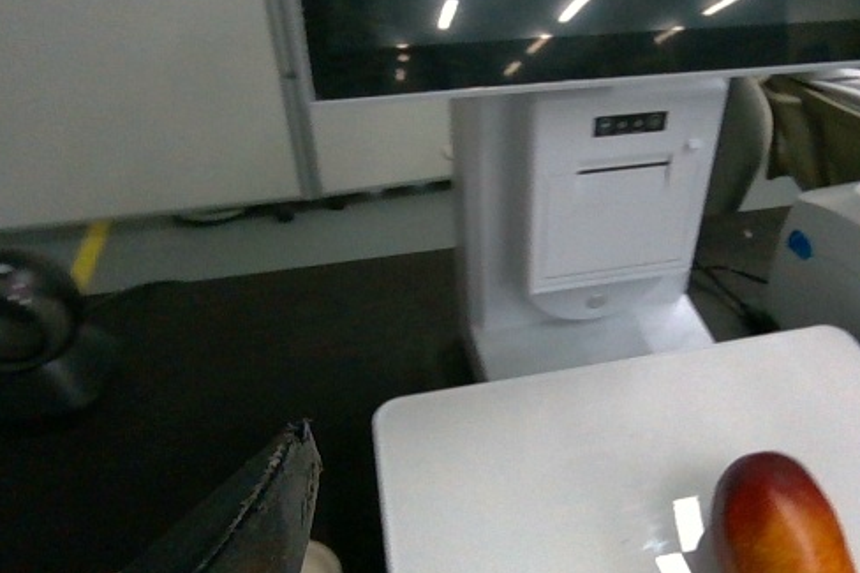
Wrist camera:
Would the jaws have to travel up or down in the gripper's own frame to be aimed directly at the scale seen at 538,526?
down
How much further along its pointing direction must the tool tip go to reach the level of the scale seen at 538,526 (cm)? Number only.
19.5
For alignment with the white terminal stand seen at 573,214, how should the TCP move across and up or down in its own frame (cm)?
right by 1.7 and down by 13.4
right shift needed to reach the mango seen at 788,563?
yes
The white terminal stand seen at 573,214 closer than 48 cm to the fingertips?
yes
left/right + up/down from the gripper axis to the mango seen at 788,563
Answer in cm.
right by 10.7 and down by 20.8
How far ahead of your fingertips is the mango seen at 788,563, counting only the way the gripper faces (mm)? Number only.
135
